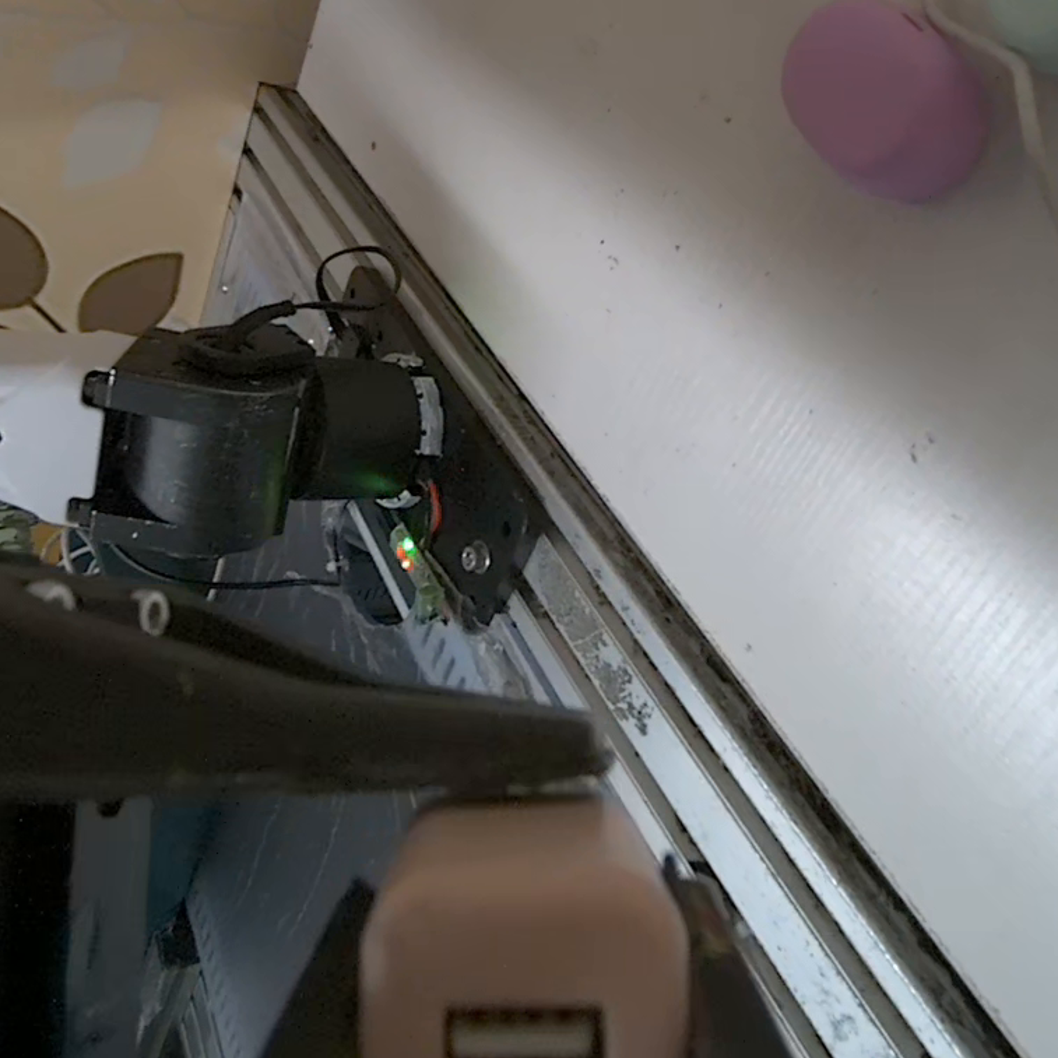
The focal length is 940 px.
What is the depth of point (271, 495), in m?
0.364
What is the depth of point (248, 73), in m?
0.637
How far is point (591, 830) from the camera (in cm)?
8.6
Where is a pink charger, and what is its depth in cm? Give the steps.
Pixel: (882, 87)
Edge pixels: (792, 40), (976, 162)
Apparent span = √((976 − 792)² + (162 − 40)²) = 221 px
Real span ≈ 5.8 cm
Distance = focal length × real span ÷ apparent span = 940 × 5.8 ÷ 221 = 24.7 cm
